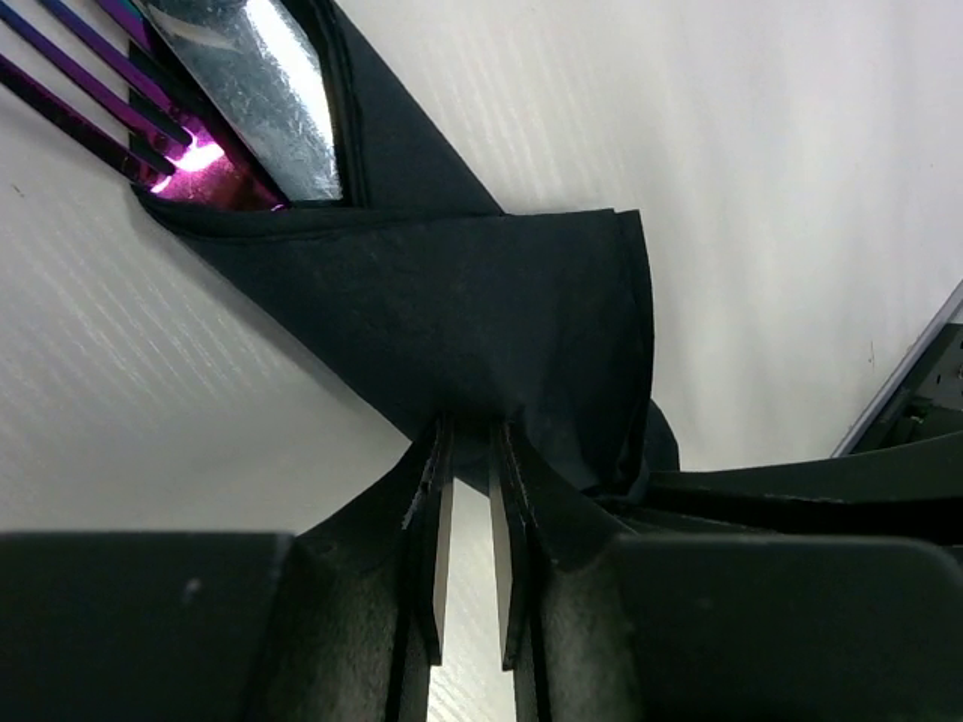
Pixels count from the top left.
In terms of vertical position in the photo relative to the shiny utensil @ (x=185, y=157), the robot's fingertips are further down.
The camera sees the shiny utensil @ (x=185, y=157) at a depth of 0.11 m.
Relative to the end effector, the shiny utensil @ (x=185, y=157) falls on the left.
